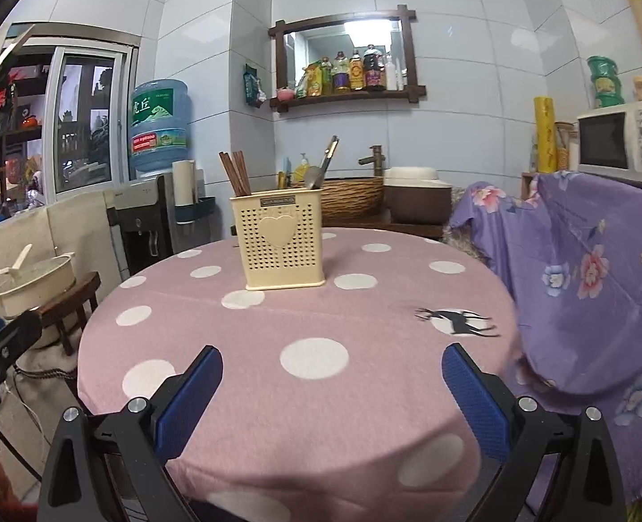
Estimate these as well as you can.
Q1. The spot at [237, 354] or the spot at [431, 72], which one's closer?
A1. The spot at [237, 354]

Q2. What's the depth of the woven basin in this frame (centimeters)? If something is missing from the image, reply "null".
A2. 95.2 centimeters

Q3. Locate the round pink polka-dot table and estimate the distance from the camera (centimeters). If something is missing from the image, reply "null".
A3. [313, 382], 24.2 centimeters

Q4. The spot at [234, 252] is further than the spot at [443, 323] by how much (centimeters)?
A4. 36.8 centimeters

